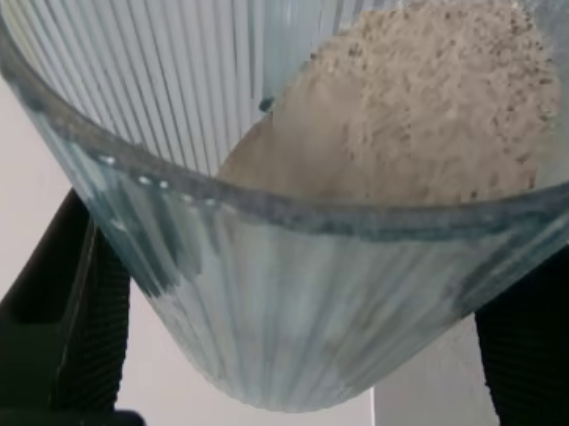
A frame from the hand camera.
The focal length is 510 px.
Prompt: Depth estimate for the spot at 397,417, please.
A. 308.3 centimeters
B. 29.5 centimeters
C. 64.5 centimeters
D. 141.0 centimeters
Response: C

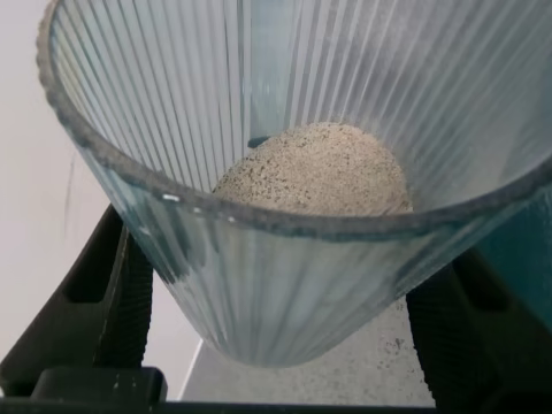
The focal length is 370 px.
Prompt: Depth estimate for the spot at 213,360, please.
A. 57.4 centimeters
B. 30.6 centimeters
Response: A

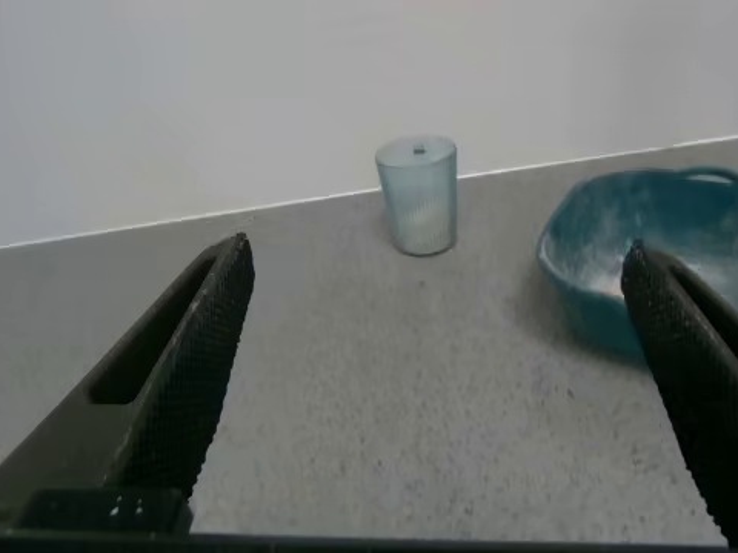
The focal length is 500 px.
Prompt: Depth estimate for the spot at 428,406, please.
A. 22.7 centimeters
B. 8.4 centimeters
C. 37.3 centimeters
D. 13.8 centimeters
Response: C

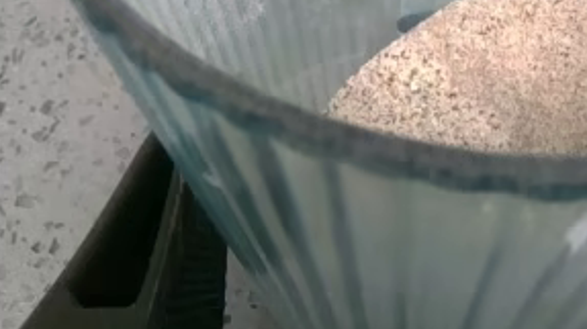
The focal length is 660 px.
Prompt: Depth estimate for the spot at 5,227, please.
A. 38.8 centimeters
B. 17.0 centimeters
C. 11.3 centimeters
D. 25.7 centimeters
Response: B

